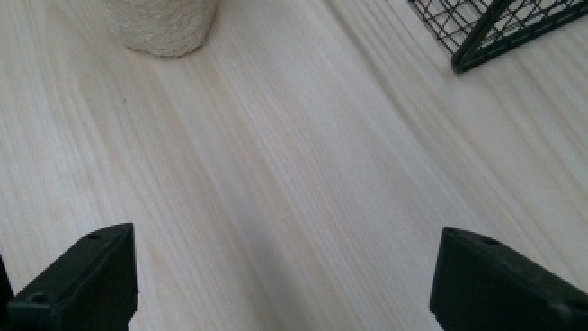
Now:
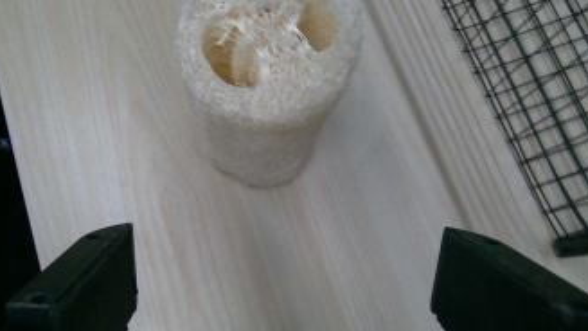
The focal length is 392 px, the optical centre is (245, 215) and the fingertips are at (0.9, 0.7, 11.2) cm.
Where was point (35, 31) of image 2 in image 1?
out of view
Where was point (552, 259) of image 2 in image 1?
[455, 80]
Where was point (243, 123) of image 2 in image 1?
out of view
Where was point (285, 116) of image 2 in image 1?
out of view
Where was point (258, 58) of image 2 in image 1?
out of view
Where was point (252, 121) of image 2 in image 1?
out of view
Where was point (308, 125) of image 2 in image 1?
out of view
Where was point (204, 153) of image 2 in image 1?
[116, 35]
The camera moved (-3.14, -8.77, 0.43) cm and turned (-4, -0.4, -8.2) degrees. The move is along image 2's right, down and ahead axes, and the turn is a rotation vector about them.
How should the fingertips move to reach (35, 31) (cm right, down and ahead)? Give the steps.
In image 1: out of view, so can't triangulate
Estimated depth ≈ 21.9 cm
Right of the camera ≈ -11.9 cm
Down from the camera ≈ -10.4 cm
From the fingertips = (right, down, depth) - fingertips = (-11.9, -10.4, 21.9) - (0.9, 0.7, 11.2) = (-12.8, -11.1, 10.7) cm
If I closed now, would that point be between the fingertips? no
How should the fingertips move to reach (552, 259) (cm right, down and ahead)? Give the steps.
In image 1: (455, 80)
Lens distortion: small
With the camera's turn undone = (455, 80) rotated by (4, 0.4, 8.2) degrees = (483, 81)
Shift in y = 81 - 259 = -178 px
Pixels from centre = 81 - 215 = -134 px
Depth = (focal length · move down - pixels from centre · move ahead) / shift = (392 · (-8.77) - (-134) · 0.43) / (-178) = (-3437.84 - (-57.62)) / (-178) = -3380.22 / (-178) = 19.0 cm
Right of the camera ≈ 15.1 cm
Down from the camera ≈ 2.2 cm
From the fingertips = (right, down, depth) - fingertips = (15.1, 2.2, 19.0) - (0.9, 0.7, 11.2) = (14.2, 1.5, 7.8) cm
If I closed now, would that point be between the fingertips? no
